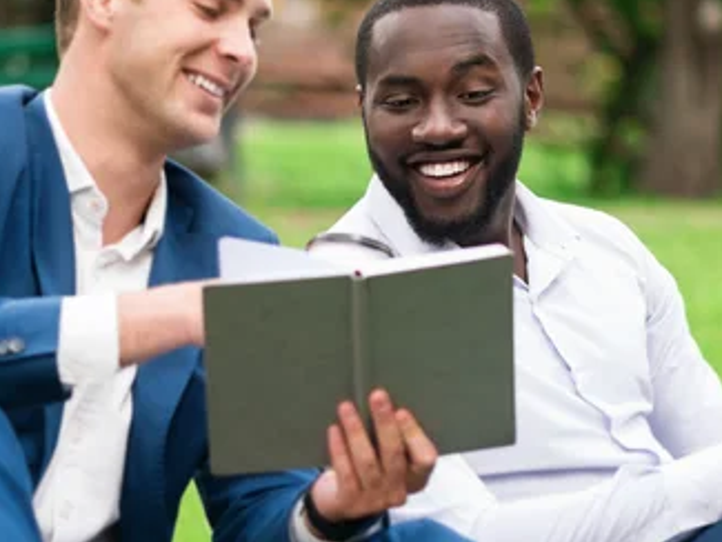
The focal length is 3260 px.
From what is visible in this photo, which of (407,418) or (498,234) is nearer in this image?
(407,418)

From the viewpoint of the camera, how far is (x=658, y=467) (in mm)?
4696

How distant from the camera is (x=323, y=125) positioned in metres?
41.5

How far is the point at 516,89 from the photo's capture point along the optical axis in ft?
16.1

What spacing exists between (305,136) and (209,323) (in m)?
36.2

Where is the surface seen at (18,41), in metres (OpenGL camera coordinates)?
(-1.82, 1.22, -17.33)

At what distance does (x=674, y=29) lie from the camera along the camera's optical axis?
2240 centimetres

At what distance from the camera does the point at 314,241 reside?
15.8 ft

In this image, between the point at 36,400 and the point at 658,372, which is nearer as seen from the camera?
the point at 36,400

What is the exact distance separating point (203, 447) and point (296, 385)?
633mm

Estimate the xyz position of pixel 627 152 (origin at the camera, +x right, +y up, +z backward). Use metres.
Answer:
(2.04, 0.91, -24.97)

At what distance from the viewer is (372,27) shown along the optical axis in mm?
4901

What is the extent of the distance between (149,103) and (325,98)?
2585 centimetres

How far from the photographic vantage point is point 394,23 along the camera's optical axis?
15.9 ft

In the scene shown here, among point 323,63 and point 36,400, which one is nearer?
point 36,400

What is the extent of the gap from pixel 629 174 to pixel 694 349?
64.2 feet

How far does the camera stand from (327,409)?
145 inches

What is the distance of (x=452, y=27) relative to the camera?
4.82 m

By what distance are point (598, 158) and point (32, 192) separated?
68.5 feet

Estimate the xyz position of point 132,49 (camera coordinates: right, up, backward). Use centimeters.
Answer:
(-30, 29, -422)

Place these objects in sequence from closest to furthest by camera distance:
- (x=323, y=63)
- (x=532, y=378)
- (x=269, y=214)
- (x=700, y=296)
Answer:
(x=532, y=378) → (x=700, y=296) → (x=269, y=214) → (x=323, y=63)

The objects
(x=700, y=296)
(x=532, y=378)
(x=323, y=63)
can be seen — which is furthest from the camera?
(x=323, y=63)

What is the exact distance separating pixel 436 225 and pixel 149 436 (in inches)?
32.4
